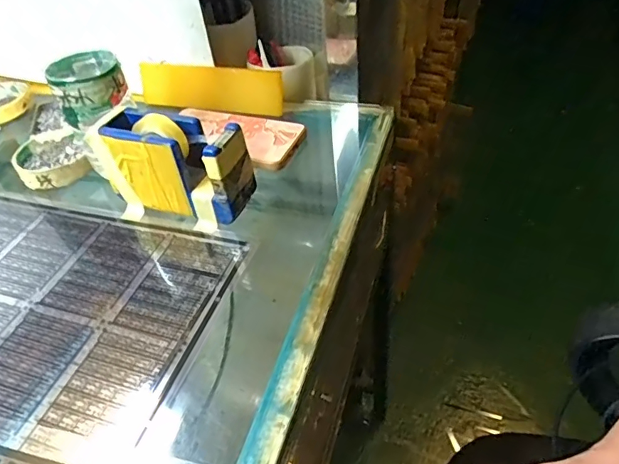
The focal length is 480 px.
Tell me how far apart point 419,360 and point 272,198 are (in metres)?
0.715

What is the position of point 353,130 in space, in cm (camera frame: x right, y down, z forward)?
(5.6, -12.9, 60.6)

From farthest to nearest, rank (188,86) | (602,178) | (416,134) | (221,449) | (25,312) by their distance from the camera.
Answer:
(602,178), (416,134), (188,86), (25,312), (221,449)

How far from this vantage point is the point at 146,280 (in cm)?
38.6

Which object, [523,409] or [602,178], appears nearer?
[523,409]

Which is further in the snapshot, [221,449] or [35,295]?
[35,295]

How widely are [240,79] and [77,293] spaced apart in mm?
309

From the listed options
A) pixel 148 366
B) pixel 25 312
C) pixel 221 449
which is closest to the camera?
pixel 221 449

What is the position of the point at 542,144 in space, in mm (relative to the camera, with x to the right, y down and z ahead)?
(750, -283, 1529)

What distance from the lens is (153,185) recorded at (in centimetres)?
42.6

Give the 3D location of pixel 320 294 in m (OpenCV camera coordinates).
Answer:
(0.008, 0.049, 0.366)

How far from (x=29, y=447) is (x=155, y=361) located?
0.087 meters

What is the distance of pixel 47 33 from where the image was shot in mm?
647

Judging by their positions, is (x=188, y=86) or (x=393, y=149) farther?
(x=393, y=149)

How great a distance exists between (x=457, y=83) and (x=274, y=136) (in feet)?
2.989

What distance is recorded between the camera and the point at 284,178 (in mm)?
727

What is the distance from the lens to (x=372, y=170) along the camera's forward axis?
18.57 inches

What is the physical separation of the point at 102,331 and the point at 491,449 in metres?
0.445

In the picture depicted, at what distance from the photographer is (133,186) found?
43.8cm

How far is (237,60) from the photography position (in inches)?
24.62

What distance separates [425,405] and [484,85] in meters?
0.846

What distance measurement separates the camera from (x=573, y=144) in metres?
1.501

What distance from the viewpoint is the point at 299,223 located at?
71.1cm
